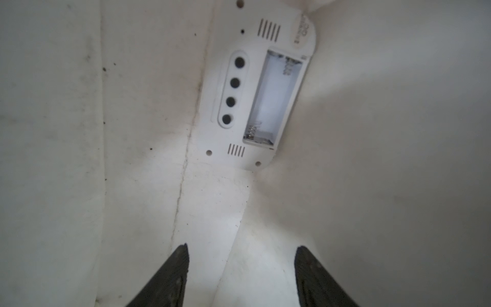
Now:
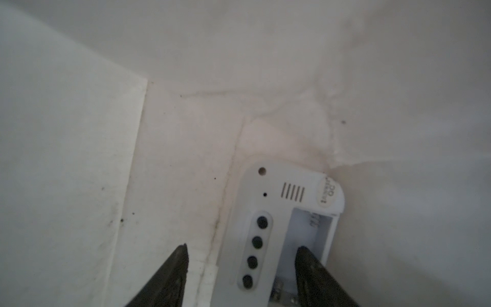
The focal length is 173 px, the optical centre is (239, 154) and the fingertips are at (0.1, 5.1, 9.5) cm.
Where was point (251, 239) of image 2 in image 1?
[229, 80]
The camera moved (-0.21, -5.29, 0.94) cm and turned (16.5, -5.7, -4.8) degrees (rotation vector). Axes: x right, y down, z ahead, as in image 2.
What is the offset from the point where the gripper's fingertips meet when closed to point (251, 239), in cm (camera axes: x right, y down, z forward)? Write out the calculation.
Match in image 1: (229, 80)
Lens distortion: small, but non-square pixels can throw off triangulation
Estimated depth ≈ 9.9 cm
Right of the camera ≈ 0.7 cm
Down from the camera ≈ 4.6 cm
From the fingertips = (right, down, depth) - fingertips = (0.7, 4.6, 9.9) - (0.1, 5.1, 9.5) = (0.6, -0.5, 0.4) cm
If I closed now, would that point be between the fingertips? maybe
